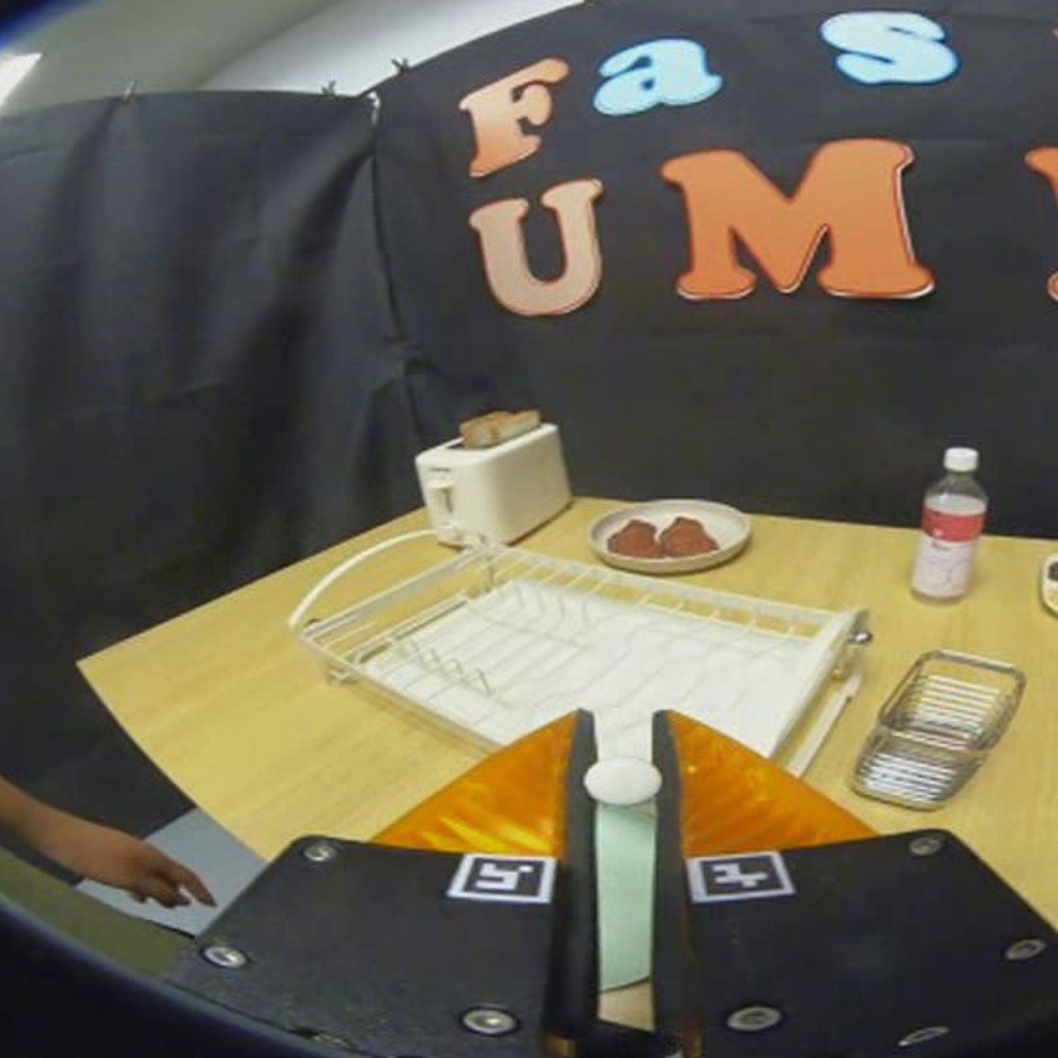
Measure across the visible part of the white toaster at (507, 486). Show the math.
True span ≈ 20.1 cm
Edges: (426, 502), (566, 475)
Span in the image = √((566 - 426)² + (502 - 475)²) = 143 px
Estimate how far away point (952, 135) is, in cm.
55.3
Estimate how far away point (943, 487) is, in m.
0.493
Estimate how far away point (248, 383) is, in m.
1.032
